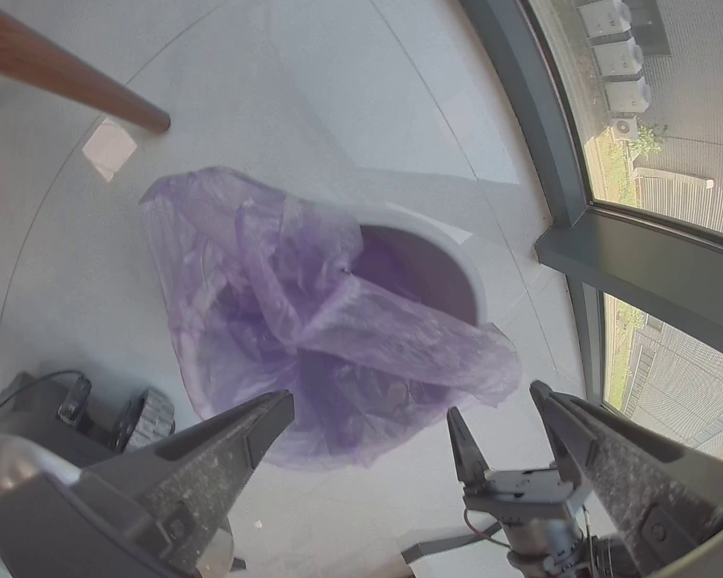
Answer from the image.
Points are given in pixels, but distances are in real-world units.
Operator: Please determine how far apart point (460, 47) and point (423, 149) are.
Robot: 18 centimeters
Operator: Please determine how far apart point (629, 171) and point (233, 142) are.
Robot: 63 centimeters
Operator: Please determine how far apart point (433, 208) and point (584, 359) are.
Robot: 95 centimeters
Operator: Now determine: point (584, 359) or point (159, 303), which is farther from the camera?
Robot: Point (584, 359)
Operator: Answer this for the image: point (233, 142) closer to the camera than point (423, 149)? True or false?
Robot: True
